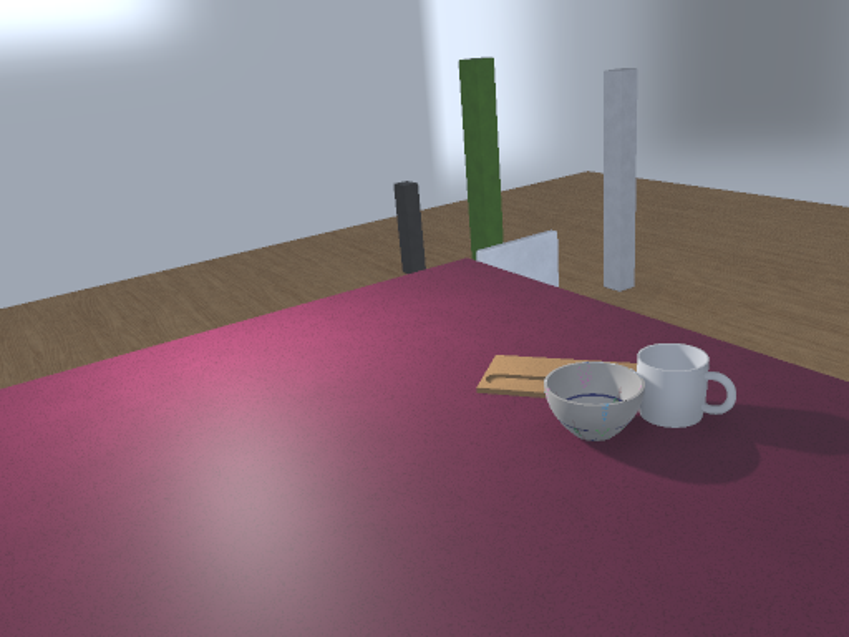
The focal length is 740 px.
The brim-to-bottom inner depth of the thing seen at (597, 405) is 6 cm.
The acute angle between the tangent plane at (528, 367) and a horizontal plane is 1 deg.
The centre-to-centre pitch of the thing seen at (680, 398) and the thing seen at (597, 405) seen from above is 10 cm.
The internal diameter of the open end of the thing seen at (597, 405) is 11 cm.
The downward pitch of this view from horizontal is 21 deg.
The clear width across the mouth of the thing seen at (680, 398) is 8 cm.
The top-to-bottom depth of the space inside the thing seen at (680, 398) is 7 cm.
